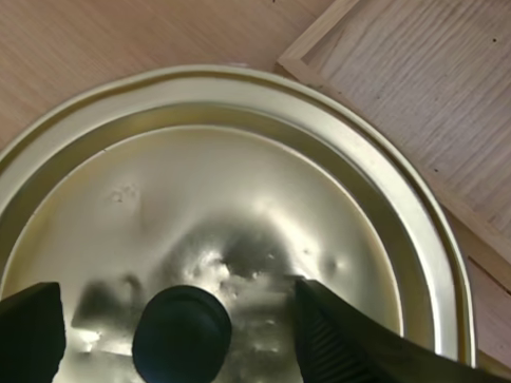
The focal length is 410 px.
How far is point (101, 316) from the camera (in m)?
0.13
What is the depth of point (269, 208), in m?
0.13
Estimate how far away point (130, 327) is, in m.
0.13
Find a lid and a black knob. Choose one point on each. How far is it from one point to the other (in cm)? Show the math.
Lid: pixel (221, 179), depth: about 13.5 cm
Black knob: pixel (184, 332), depth: about 10.1 cm
Difference in the image plane: about 4.0 cm
Depth difference = 13.5 - 10.1 = 3.4 cm
Straight-line distance = sqrt(difference in the image plane^2 + depth difference^2) = sqrt(4.0^2 + 3.4^2) = 5.2 cm
